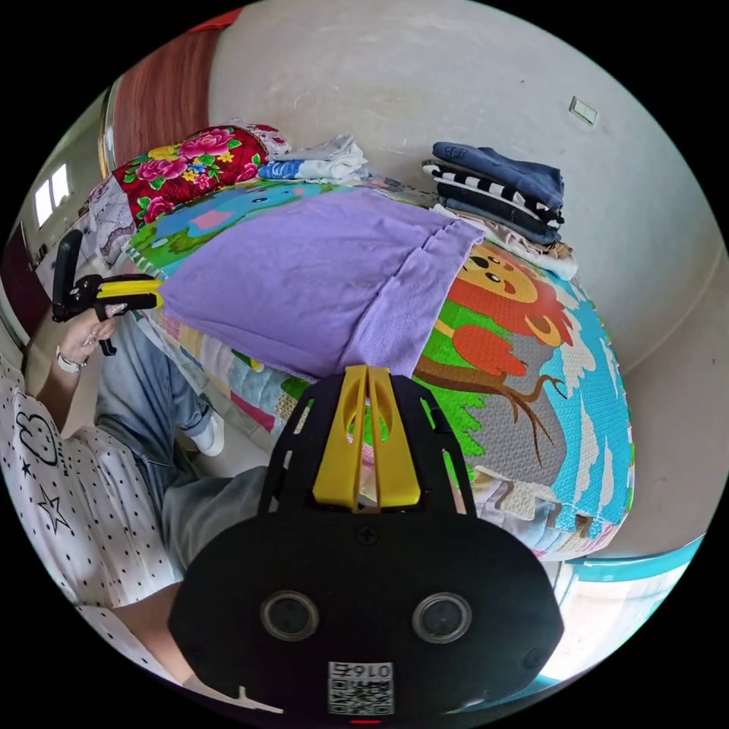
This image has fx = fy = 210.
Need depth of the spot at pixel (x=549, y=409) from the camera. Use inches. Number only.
9.8
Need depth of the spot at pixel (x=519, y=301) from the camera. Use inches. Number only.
15.3
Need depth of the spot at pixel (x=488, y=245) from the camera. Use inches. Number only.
22.2
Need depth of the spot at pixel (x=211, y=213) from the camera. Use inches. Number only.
20.5
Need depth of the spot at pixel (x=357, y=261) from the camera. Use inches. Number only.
13.9
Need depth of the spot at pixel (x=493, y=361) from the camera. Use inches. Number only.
11.2
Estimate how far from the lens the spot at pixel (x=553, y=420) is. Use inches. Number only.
9.5
